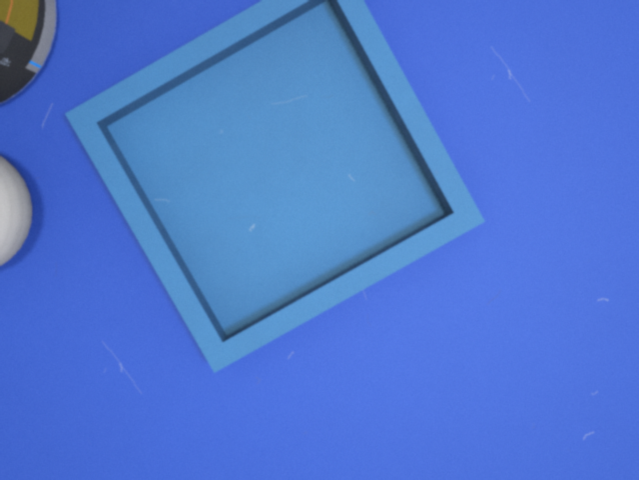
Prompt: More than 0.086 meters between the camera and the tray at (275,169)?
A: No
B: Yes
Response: B: Yes

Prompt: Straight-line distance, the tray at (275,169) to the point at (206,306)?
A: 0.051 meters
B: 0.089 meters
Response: A: 0.051 meters

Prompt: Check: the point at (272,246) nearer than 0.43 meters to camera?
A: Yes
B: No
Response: A: Yes

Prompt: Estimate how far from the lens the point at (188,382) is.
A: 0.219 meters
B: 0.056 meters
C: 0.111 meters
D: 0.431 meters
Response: A: 0.219 meters

